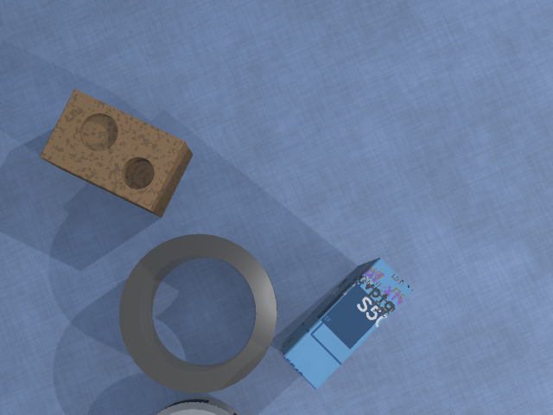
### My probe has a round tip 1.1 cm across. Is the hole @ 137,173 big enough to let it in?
yes

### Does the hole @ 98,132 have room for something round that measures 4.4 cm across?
no

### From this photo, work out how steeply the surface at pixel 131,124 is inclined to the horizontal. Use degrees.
0°

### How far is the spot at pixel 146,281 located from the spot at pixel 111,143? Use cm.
9.6 cm

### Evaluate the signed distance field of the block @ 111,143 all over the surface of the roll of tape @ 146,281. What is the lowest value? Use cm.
2.3 cm

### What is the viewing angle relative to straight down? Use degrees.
7°

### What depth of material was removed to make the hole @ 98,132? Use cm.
0.6 cm

